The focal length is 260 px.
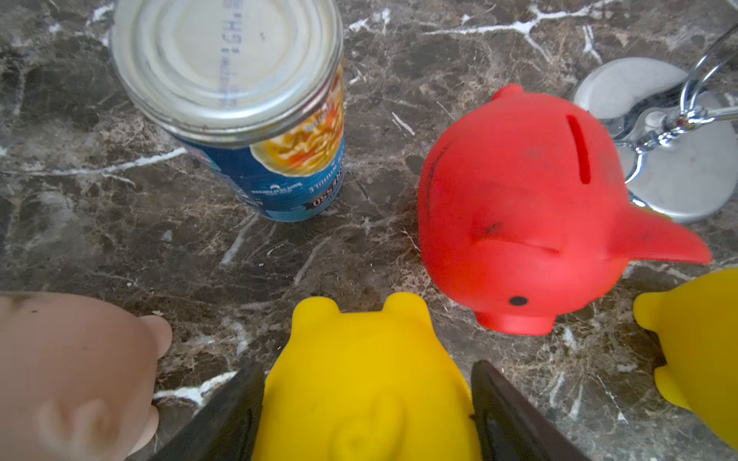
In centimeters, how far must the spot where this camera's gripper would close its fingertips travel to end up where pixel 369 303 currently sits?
9.3

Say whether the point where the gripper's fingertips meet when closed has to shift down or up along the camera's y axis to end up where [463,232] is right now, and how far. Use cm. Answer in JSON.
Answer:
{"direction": "up", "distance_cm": 4.9}

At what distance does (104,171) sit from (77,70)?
0.09 meters

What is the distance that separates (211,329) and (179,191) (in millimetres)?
99

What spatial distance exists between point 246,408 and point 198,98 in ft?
0.33

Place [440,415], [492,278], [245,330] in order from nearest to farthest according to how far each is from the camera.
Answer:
[440,415] < [492,278] < [245,330]

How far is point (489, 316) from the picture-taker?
13.4cm

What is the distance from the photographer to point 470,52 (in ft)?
0.79

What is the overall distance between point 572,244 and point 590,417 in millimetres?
168

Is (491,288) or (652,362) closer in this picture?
(491,288)

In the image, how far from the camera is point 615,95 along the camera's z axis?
0.22 m

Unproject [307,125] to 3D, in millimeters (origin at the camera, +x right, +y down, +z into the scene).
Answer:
(-23, -39, 103)

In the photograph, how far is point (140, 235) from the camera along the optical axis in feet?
0.61

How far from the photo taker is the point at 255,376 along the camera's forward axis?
0.09 m

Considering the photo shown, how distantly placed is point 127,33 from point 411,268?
0.18m

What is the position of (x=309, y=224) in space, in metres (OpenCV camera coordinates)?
(-0.043, -0.004, 0.197)

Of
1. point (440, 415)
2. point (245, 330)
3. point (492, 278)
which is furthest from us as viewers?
point (245, 330)

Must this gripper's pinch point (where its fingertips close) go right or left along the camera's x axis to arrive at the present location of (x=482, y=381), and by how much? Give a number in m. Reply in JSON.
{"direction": "right", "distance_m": 0.039}

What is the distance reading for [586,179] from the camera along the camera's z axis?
10.5 cm

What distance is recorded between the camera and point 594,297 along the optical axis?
0.381ft

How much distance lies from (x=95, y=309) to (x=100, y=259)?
0.252ft

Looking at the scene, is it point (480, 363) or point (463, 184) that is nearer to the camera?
point (480, 363)

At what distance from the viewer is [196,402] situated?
16.8 cm

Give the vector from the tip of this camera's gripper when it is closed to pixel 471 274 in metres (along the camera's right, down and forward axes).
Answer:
(0.049, -0.031, 0.025)

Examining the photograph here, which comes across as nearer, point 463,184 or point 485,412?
point 485,412

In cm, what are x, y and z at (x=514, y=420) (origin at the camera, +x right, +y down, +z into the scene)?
(4.0, 4.8, 6.9)

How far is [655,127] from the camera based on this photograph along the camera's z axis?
209 mm
